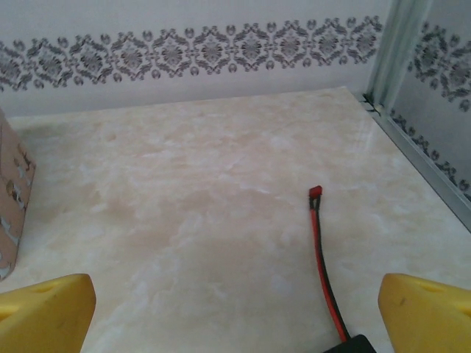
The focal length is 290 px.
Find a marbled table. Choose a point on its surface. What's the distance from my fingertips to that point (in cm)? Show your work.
Where the fingertips would meet: pixel (237, 288), depth ≈ 9.3 cm
Marbled table: pixel (185, 191), depth ≈ 32.0 cm
Ahead = object depth - fingertip depth = 32.0 - 9.3 = 22.7 cm
Right of the fingertips ≈ -5.6 cm
Down from the fingertips ≈ -2.2 cm
Distance = sqrt(ahead^2 + right^2 + down^2) = sqrt(22.7^2 + (-5.6)^2 + (-2.2)^2) = 23.5 cm
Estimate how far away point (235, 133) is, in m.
0.398
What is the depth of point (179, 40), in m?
0.421
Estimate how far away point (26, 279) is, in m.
0.249
